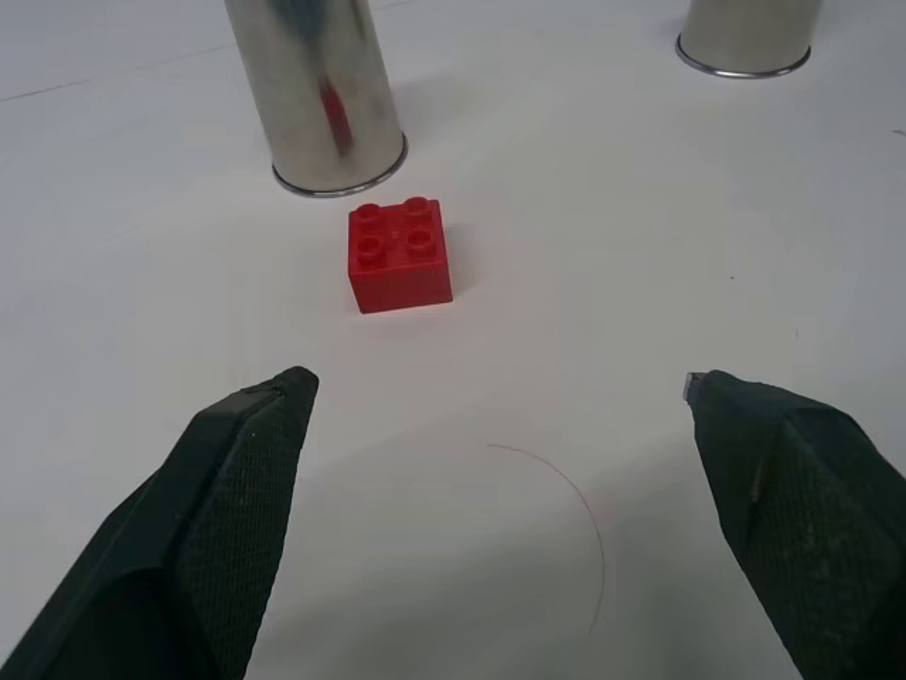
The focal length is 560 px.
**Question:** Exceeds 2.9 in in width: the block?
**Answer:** no

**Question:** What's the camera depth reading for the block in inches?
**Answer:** 6.9

